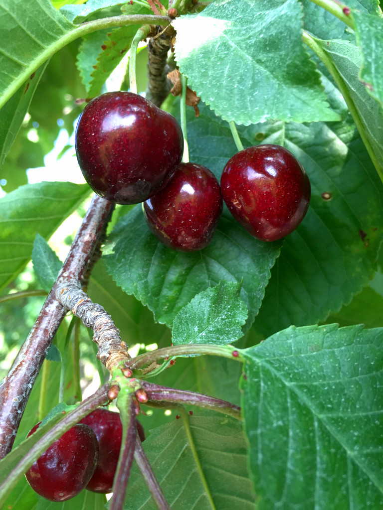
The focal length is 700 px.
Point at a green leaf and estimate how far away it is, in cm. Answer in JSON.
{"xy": [186, 269], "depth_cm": 18.7}
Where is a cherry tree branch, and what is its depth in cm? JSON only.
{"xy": [95, 322], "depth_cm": 15.5}
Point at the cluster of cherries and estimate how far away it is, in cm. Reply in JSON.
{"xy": [177, 188], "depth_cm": 17.1}
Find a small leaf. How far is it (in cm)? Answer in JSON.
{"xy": [211, 317], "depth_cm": 15.4}
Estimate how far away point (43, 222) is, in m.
0.244
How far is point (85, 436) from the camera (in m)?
0.160
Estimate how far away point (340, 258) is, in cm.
19.9
